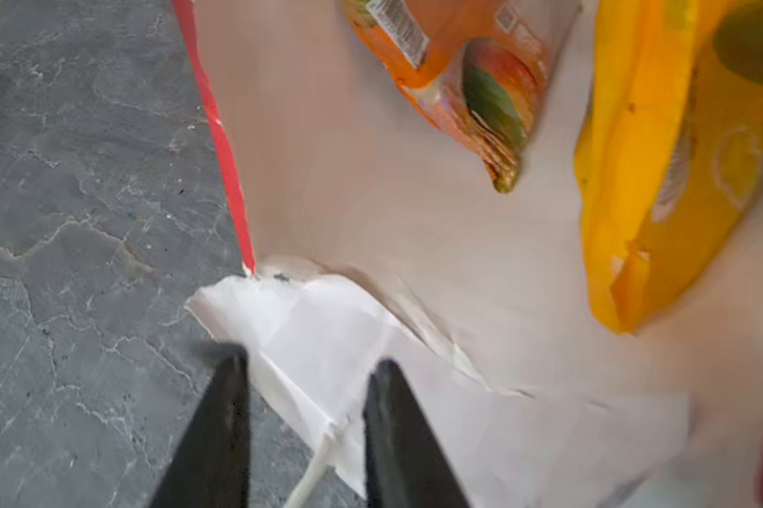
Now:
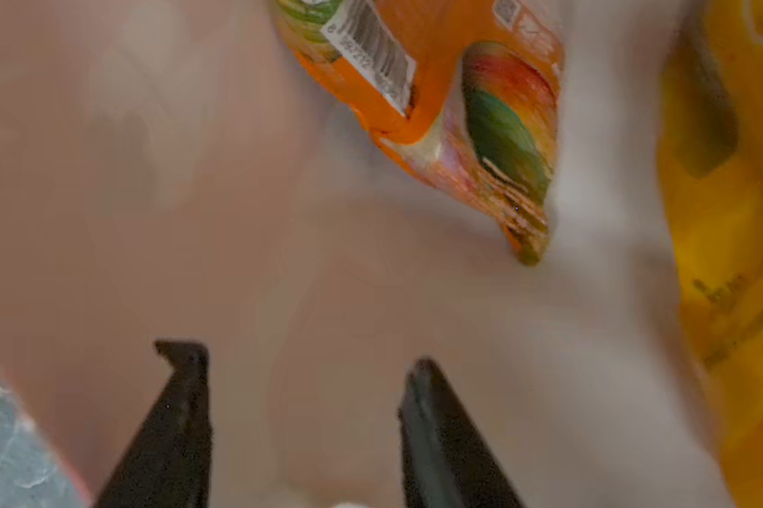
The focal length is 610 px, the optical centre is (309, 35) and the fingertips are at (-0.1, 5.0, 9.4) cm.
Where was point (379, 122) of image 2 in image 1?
[400, 72]
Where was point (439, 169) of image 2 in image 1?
[437, 109]
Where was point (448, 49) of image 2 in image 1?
[455, 36]
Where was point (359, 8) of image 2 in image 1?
out of view
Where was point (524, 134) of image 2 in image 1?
[508, 104]
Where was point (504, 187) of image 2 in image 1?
[486, 132]
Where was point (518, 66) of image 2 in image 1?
[510, 58]
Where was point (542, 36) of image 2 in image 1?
[533, 41]
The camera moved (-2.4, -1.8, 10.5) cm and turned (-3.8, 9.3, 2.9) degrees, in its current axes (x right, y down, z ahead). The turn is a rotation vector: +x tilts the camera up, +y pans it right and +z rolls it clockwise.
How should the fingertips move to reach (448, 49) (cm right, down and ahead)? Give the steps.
Match in image 1: (455, 36)
Lens distortion: small
Corrected for the turn = (455, 36) rotated by (3.8, -9.3, -2.9) degrees = (352, -9)
Disparity in x = 352 - 448 = -96 px
Pixels from centre = 352 - 309 = 43 px
Depth = (focal length * move right - pixels from centre * move ahead) / disparity = (610 * (-2.4) - 43 * 10.5) / (-96) = (-1464 - 451.5) / (-96) = -1915.5 / (-96) = 20.0 cm
Right of the camera = (x - centre x) * depth / focal length = (448 - 309) * 20.0 / 610 = 4.6 cm
Down from the camera = (y - centre y) * depth / focal length = (49 - 35) * 20.0 / 610 = 0.5 cm
From the fingertips = (right, down, depth) - fingertips = (4.6, 0.5, 20.0) - (-0.1, 5.0, 9.4) = (4.7, -4.5, 10.6) cm
Would the fingertips close on that exact spot? no
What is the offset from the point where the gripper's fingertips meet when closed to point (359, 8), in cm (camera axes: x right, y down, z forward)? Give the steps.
Match in image 1: out of view, so can't triangulate
Depth by eye ~ 17.4 cm
Right of the camera = (x - centre x) * depth / focal length = (359 - 309) * 17.4 / 610 = 1.4 cm
Down from the camera = (y - centre y) * depth / focal length = (8 - 35) * 17.4 / 610 = -0.8 cm
From the fingertips = (right, down, depth) - fingertips = (1.4, -0.8, 17.4) - (-0.1, 5.0, 9.4) = (1.5, -5.8, 8.0) cm
Would the fingertips close on that exact spot? no
